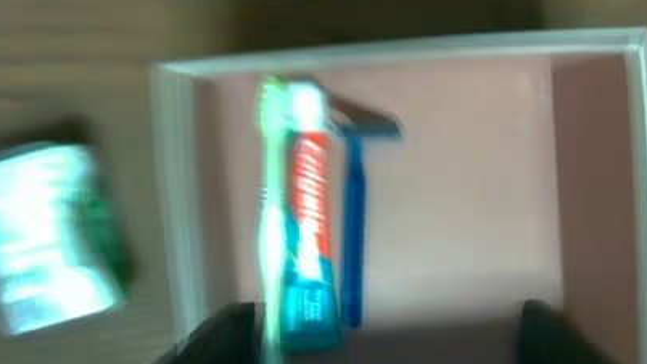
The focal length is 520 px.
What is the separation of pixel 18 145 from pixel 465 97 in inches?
9.69

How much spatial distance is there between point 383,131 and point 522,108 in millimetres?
81

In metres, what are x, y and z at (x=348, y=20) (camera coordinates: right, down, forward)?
(0.014, -0.090, 0.285)

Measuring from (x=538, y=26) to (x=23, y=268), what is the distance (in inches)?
11.79

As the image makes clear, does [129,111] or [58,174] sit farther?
[129,111]

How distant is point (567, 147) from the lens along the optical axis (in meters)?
0.28

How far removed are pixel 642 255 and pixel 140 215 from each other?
0.25 m

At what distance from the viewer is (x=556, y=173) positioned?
29.3cm

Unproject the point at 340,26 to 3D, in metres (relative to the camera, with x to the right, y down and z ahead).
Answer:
(0.010, -0.086, 0.285)

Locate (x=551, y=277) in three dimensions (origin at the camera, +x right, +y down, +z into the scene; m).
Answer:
(0.135, 0.057, 0.301)

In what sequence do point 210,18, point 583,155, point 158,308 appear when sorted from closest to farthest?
point 583,155 < point 210,18 < point 158,308

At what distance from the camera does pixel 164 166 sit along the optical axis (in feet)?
0.97

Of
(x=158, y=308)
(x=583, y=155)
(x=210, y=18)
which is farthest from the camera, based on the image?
(x=158, y=308)

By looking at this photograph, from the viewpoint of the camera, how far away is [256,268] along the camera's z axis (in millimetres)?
302

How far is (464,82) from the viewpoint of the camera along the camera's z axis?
0.943ft

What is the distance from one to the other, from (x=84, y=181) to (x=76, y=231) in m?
0.03

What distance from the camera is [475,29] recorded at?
0.932ft

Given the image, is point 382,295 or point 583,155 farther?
point 382,295

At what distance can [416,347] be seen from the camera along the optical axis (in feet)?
1.01

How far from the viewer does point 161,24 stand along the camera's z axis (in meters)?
0.29

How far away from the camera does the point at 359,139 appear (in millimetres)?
292

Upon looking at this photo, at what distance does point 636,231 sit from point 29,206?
282mm

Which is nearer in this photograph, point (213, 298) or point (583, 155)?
point (583, 155)
